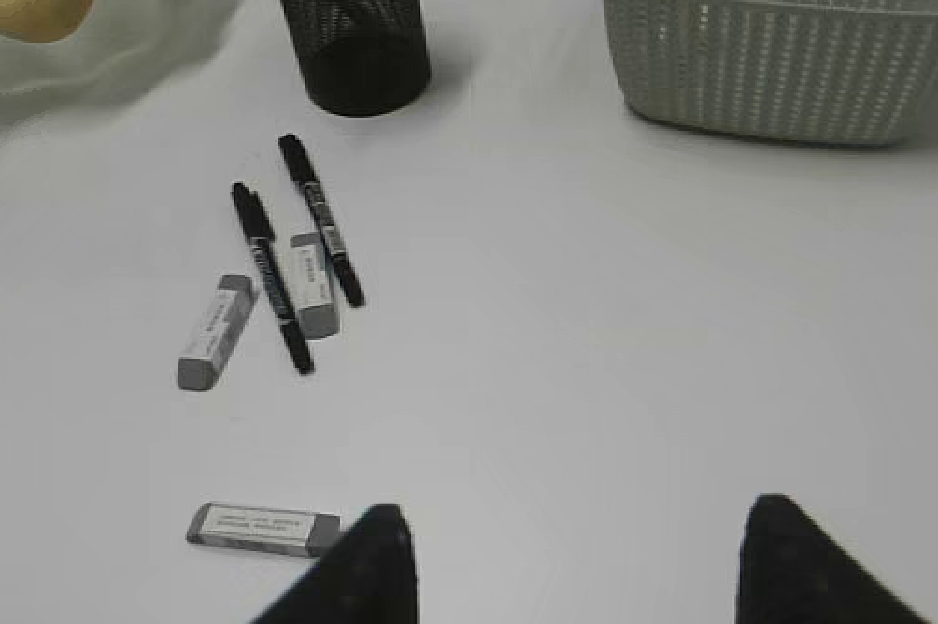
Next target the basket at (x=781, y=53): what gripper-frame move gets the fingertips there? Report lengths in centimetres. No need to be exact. right 11, then up 3, then forward 38
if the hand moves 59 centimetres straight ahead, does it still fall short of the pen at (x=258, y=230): no
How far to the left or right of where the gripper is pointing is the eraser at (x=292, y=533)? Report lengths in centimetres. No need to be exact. left 11
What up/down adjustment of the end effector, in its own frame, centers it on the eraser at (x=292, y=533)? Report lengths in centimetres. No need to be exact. down 13
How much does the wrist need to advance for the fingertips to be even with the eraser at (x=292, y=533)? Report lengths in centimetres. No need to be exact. 20
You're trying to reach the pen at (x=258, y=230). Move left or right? left
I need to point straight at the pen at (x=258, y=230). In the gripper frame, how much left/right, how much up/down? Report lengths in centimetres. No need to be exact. left 16, then down 5
